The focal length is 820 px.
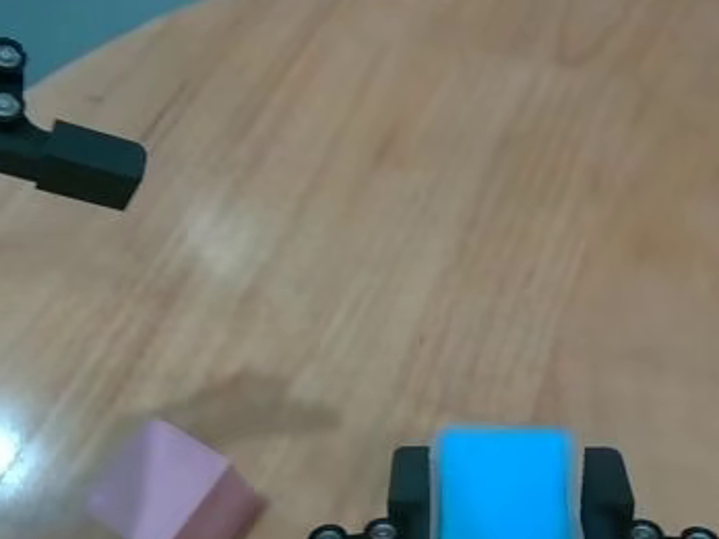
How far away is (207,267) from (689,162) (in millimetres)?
186

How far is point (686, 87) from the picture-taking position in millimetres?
323

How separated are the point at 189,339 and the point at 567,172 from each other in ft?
0.498

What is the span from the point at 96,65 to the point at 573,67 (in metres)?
0.220

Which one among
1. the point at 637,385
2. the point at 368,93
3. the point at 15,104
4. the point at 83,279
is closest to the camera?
the point at 15,104

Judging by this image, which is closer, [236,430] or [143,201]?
[236,430]

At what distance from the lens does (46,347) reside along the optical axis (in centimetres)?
29.9

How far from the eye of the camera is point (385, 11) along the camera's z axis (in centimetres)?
38.5

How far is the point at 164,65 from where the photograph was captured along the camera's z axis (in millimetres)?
386

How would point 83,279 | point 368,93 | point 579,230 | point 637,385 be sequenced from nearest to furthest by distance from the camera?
1. point 637,385
2. point 579,230
3. point 83,279
4. point 368,93

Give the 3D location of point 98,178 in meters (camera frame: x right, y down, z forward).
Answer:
(-0.051, -0.018, 0.167)

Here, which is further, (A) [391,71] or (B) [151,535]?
(A) [391,71]

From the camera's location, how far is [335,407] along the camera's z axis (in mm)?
265

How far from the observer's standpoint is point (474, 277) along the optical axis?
28.5cm

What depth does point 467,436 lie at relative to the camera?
0.184 metres

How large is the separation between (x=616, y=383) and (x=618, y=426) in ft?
0.049

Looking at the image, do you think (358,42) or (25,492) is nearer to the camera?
(25,492)

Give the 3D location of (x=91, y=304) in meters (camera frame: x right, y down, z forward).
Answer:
(-0.096, 0.013, 0.308)

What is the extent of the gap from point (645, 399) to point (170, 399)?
6.06 inches

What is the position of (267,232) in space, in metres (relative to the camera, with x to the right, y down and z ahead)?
(-0.034, -0.014, 0.314)

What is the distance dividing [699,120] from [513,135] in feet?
0.244

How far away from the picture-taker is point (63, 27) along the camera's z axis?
38.00 inches

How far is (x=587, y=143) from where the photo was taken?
0.314 m
